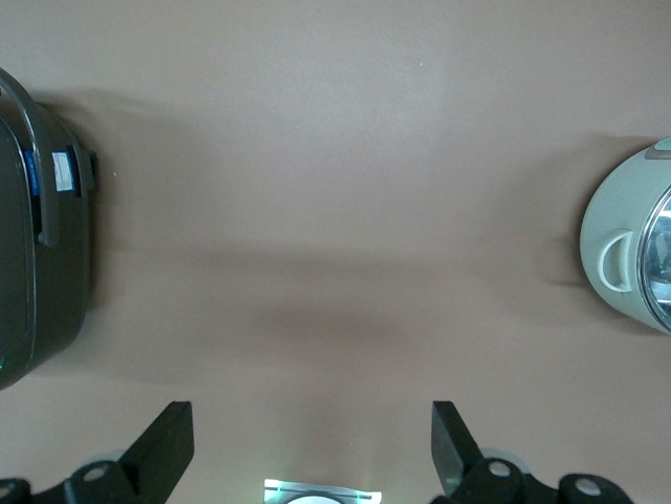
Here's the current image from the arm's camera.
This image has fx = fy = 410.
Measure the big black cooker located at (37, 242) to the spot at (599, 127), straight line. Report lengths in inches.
27.4 inches.
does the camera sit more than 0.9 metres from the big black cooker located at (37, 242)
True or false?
False.
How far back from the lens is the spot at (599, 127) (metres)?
0.538 metres.
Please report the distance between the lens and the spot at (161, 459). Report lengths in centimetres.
12.5 centimetres.
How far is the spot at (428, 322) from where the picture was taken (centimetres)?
59.9 centimetres.
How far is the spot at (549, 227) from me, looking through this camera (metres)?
0.567 metres.
